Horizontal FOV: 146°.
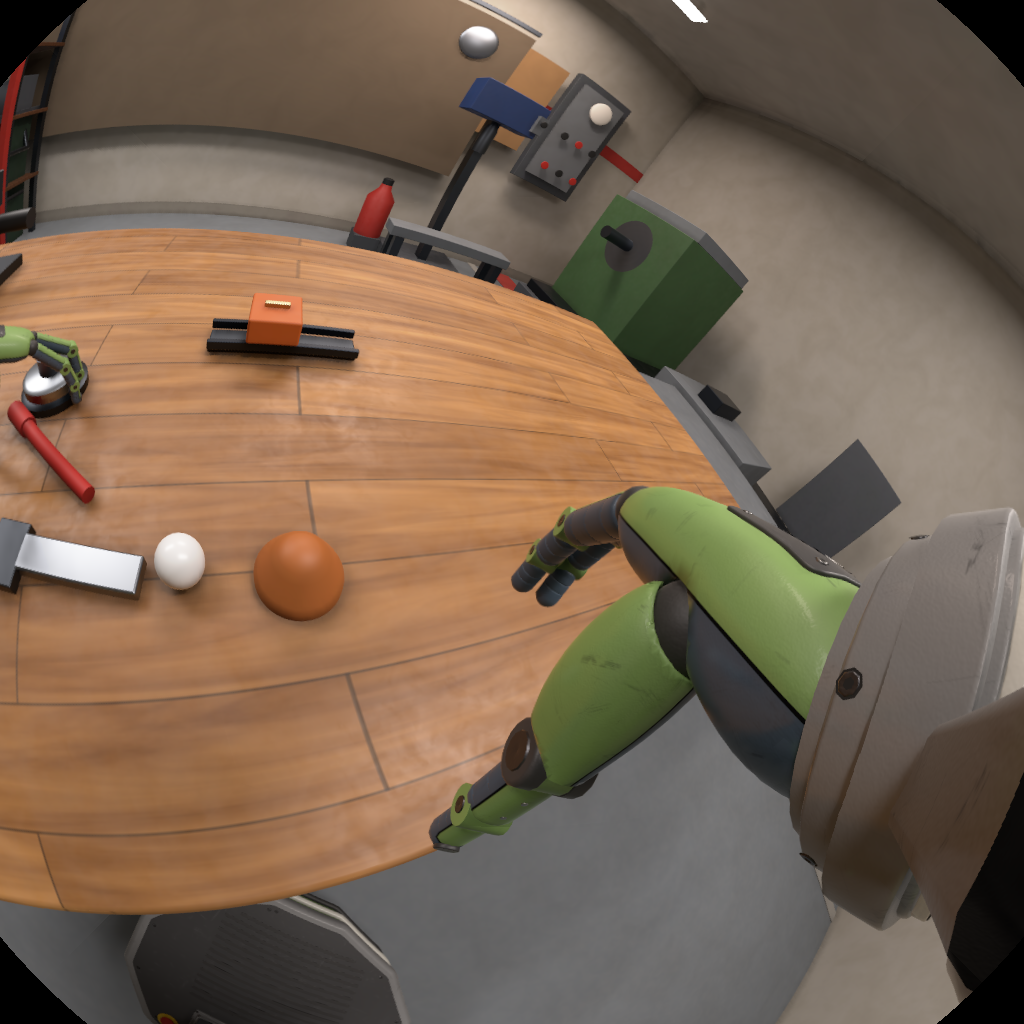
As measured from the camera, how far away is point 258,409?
42.8 cm

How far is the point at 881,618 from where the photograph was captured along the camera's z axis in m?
0.033

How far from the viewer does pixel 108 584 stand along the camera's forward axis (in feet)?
0.707

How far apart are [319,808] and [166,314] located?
0.712 metres

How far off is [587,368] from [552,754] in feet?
3.595

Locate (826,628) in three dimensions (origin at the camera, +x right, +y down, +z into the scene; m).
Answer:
(0.046, 0.017, 0.045)

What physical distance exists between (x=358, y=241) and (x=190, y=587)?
3632mm

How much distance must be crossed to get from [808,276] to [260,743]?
4232 mm

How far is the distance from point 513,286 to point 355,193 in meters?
2.102

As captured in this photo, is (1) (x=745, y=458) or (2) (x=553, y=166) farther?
(2) (x=553, y=166)

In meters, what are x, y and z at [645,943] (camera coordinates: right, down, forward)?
(0.500, 1.615, 0.806)

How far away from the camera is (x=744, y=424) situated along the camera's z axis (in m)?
3.167

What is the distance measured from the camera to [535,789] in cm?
8.9

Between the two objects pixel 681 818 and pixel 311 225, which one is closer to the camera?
pixel 681 818

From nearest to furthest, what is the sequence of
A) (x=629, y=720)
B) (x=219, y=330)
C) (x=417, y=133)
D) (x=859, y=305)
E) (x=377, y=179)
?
(x=629, y=720) < (x=219, y=330) < (x=859, y=305) < (x=417, y=133) < (x=377, y=179)

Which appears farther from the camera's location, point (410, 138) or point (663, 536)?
point (410, 138)

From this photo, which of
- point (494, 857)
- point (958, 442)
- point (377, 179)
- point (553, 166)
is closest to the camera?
point (494, 857)

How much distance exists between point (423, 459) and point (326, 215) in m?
4.060

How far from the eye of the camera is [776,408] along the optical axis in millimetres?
2903

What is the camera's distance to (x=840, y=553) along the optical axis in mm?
2506

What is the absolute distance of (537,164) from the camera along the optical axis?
2989 millimetres

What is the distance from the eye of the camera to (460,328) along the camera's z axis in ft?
2.710

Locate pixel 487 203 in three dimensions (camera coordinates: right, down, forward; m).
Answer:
(-0.265, -3.340, 3.445)
